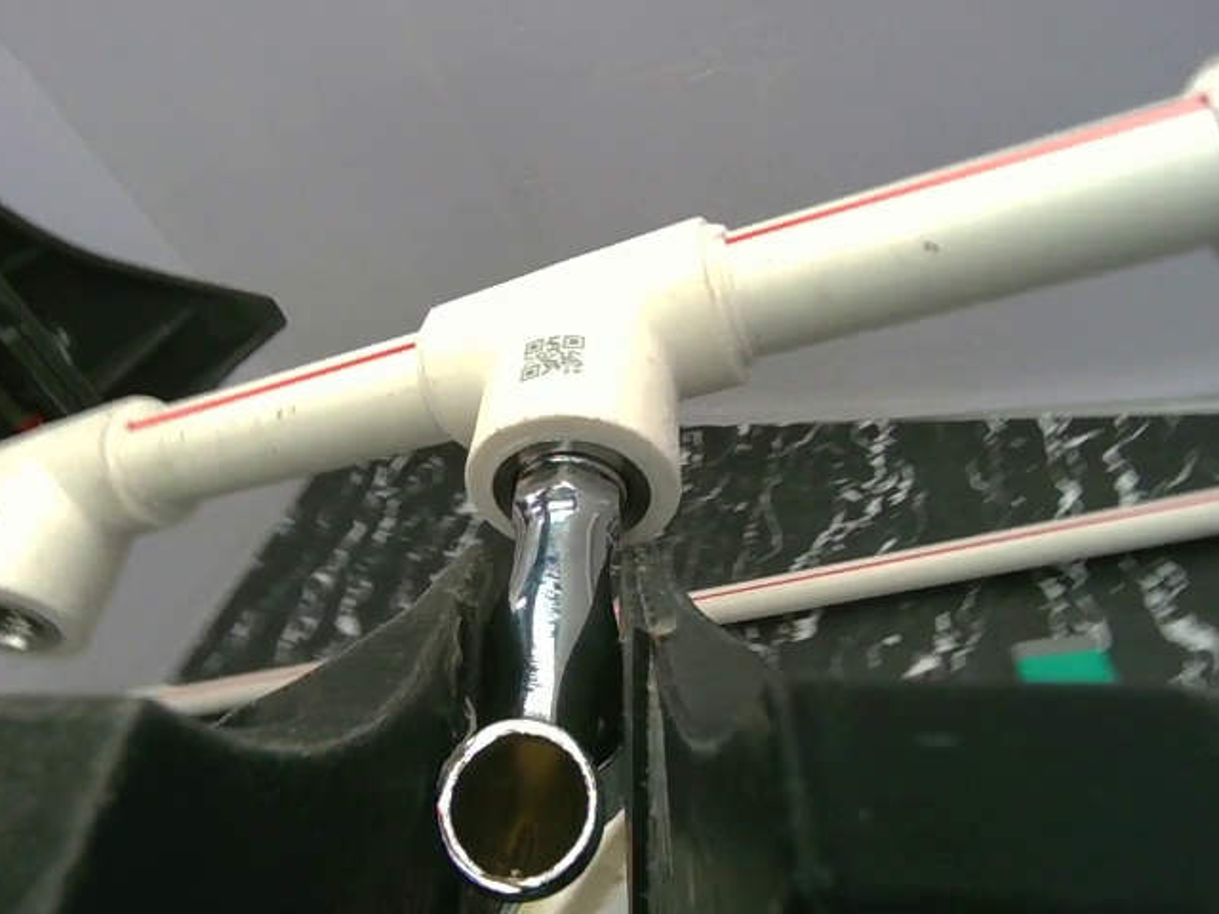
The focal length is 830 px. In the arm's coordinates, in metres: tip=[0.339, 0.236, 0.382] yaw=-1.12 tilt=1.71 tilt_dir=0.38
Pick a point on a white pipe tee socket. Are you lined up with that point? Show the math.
White pipe tee socket: pixel (574, 391)
Spot straight below the gripper: (558, 563)
Offset right in the image ≈ 0.016 m
Offset up in the image ≈ 0.010 m
Image right, in the arm's axes = (cos(yaw), sin(yaw)) = (cos(-1.12), sin(-1.12)) = (0.436, -0.900)
Image up, in the arm's axes = (-sin(yaw), cos(yaw)) = (0.900, 0.436)
Move = offset right * image right + offset up * image up = 0.016 * (0.436, -0.900) + 0.010 * (0.900, 0.436) = (0.016, -0.010) m
Goal = tip + move = (0.339, 0.236) + (0.016, -0.010) = (0.355, 0.226) m
Length of the move = sqrt(0.016^2 + (-0.010)^2) = 0.019 m
Lined up (within 0.02 m)? 0.019 < 0.02, so yes
